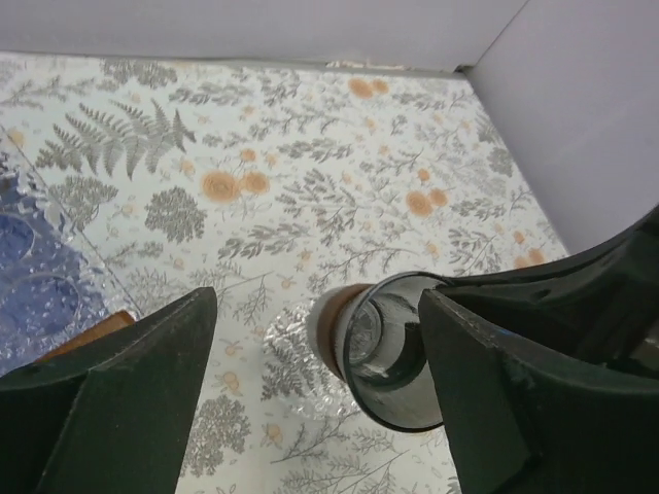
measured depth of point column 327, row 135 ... 21.0 in
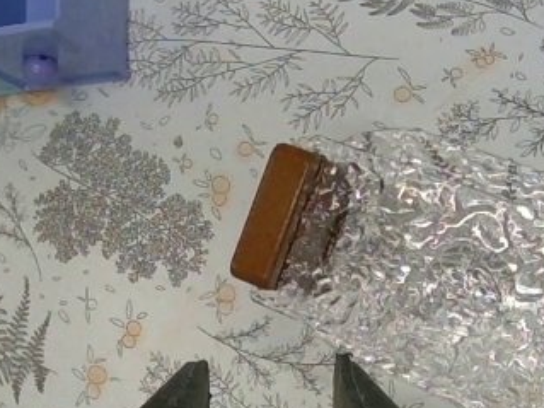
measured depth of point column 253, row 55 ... 15.0 in
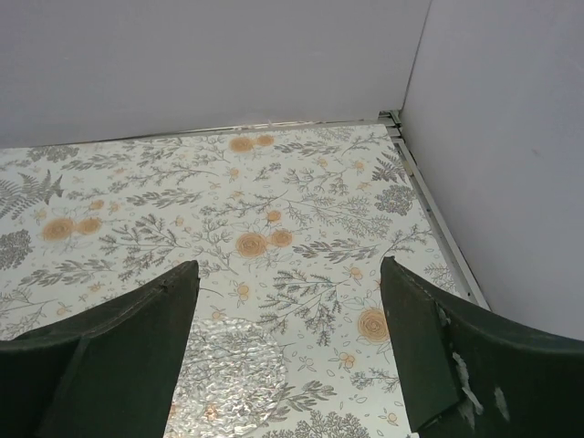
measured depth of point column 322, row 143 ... 23.5 in
